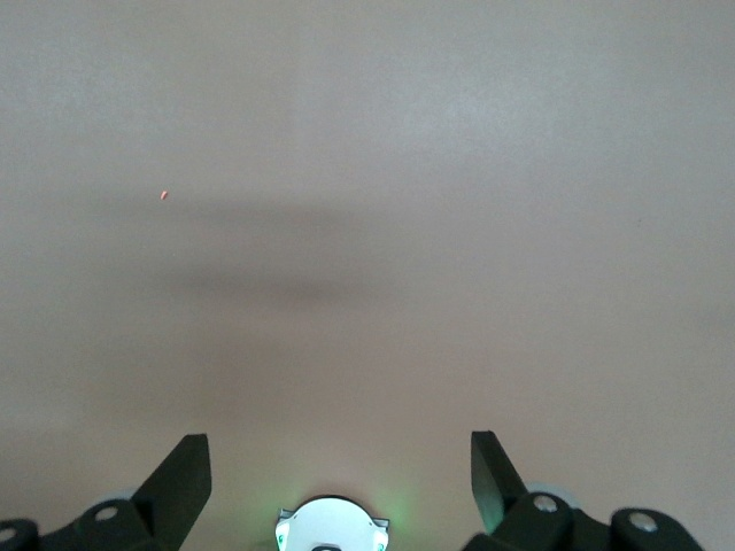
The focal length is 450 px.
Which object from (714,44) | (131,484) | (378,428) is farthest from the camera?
(131,484)

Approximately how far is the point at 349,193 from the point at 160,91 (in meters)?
0.279

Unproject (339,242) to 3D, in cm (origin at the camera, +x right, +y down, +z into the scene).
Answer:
(-4.4, -4.8, 62.4)

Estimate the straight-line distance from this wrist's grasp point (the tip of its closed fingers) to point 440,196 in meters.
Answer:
0.480

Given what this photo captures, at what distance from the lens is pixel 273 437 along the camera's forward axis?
0.721 m

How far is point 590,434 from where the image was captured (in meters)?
0.696

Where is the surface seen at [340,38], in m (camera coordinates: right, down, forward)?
(-0.037, -0.297, 0.549)

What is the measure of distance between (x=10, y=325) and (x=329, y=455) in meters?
0.537

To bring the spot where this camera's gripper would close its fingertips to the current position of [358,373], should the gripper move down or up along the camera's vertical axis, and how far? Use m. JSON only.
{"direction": "down", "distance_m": 0.088}

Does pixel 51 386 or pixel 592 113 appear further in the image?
pixel 51 386

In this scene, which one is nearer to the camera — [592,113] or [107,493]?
[592,113]

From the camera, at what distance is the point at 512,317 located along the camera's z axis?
0.646m

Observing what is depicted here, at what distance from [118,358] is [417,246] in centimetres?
49.5

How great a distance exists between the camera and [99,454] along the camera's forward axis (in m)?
0.745

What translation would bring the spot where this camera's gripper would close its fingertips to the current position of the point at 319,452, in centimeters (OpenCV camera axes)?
(-7.2, 22.8, 56.3)

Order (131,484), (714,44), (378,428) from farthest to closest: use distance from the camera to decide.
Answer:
1. (131,484)
2. (378,428)
3. (714,44)

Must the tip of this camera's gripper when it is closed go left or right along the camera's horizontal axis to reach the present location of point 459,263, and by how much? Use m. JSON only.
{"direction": "right", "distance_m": 0.137}

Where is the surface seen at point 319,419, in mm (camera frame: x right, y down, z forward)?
(-81, 227, 708)

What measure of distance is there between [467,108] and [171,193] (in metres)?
0.415

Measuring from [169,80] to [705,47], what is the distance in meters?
0.669

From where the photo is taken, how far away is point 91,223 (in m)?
0.630

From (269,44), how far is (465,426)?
61.5 cm

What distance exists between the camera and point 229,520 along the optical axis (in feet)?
2.547

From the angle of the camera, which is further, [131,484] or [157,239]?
[131,484]

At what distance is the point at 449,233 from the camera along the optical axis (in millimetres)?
615

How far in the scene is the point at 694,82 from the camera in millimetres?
548

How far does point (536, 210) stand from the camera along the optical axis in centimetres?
60.1
